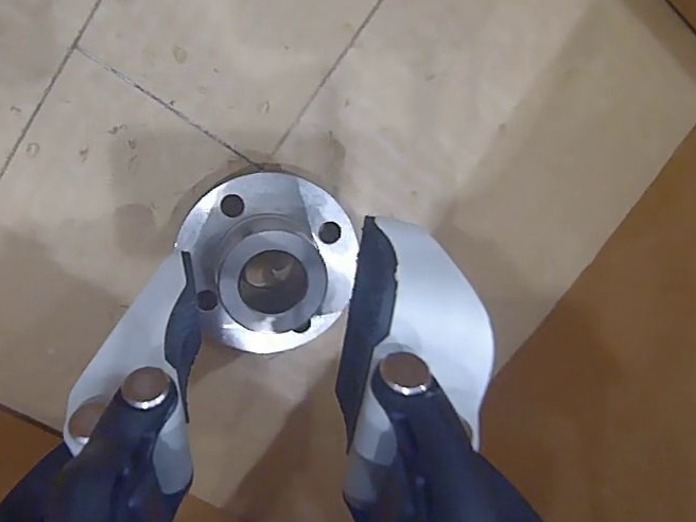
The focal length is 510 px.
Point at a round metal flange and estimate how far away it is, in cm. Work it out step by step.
Location: (270, 275)
Opposite edges: (246, 174), (299, 344)
Size in the image = sqrt((299 - 246)^2 + (344 - 174)^2) = 178 px
Real size: about 5.4 cm
Distance from the camera = focal length * real size / size in the image = 510 * 5.4 / 178 = 15.5 cm
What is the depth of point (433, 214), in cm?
15.4
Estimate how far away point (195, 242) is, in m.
0.146
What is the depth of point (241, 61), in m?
0.135
